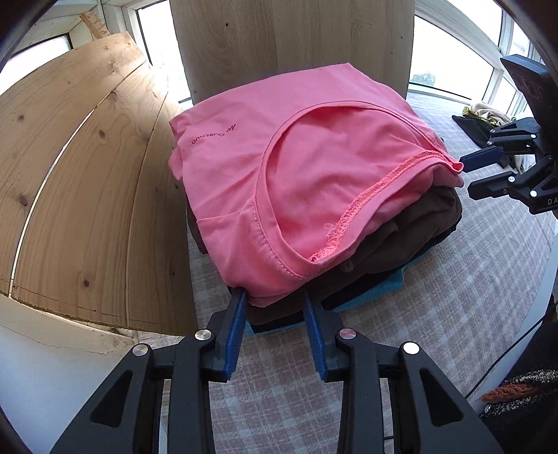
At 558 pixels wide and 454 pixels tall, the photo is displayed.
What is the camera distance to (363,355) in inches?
2.43

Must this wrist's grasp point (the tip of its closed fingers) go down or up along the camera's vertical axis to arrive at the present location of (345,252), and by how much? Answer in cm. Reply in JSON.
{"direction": "up", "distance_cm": 2.6}

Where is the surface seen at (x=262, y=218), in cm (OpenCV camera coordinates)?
(-0.7, -0.9, 11.1)

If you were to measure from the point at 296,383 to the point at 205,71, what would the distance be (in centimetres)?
46.6

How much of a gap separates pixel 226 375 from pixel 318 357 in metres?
0.035

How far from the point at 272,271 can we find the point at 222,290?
0.428ft

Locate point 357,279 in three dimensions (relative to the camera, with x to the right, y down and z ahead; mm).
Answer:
(60, 32, 147)

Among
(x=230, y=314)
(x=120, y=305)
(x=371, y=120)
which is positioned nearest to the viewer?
(x=230, y=314)

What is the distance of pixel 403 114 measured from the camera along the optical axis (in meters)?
0.152

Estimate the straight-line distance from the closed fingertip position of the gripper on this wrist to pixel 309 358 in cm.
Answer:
10.0

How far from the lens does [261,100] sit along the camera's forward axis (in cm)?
16.9

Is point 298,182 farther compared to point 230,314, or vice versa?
point 298,182

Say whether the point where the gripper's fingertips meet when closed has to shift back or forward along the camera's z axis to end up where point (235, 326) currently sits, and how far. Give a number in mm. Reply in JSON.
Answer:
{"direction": "back", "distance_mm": 47}

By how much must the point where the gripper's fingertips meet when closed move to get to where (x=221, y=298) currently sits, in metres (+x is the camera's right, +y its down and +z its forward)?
(-0.056, 0.031, 0.083)

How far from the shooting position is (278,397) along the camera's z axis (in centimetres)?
15.8

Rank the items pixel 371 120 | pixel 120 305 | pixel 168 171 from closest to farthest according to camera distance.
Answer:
pixel 120 305 → pixel 371 120 → pixel 168 171

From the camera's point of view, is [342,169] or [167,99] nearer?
[342,169]

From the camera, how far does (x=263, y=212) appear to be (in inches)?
4.41

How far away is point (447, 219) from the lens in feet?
0.482

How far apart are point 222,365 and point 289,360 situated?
0.138m

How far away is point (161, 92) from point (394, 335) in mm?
512

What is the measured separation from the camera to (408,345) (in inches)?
2.49

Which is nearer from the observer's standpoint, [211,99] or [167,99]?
[211,99]

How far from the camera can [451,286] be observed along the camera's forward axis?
0.638ft

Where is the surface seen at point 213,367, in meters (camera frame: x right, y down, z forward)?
(-0.022, 0.047, 0.063)

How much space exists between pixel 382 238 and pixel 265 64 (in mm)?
372

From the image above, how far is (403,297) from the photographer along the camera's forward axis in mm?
198
